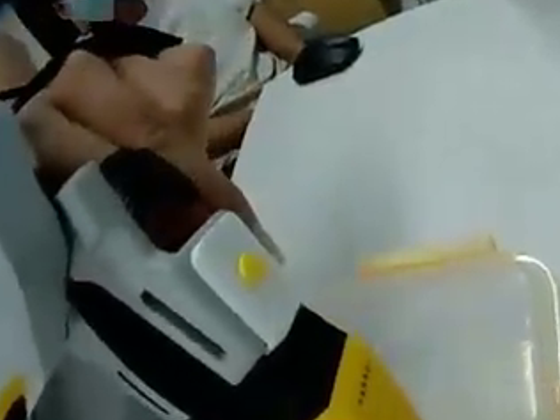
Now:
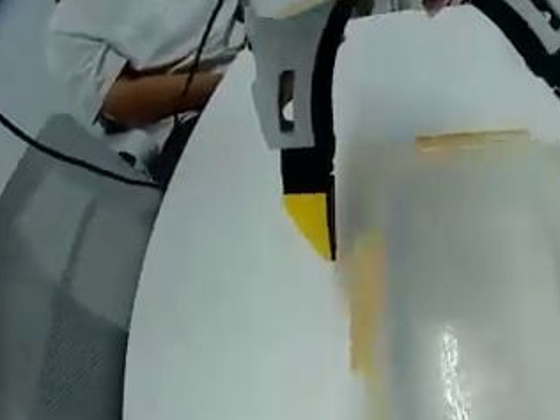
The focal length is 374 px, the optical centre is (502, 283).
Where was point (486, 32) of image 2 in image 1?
[505, 10]
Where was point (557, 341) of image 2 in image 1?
out of view
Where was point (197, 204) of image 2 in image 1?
hidden
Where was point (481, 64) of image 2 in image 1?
[505, 45]
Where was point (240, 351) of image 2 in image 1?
hidden
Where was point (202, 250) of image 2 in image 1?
hidden
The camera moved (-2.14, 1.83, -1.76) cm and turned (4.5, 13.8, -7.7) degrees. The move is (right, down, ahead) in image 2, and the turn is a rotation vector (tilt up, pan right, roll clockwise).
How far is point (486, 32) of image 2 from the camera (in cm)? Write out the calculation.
In image 1: (505, 10)
Lens distortion: too large to triangulate
Estimated depth ≈ 37.1 cm
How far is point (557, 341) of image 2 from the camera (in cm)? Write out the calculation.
In image 1: out of view, so can't triangulate
Estimated depth ≈ 21.6 cm
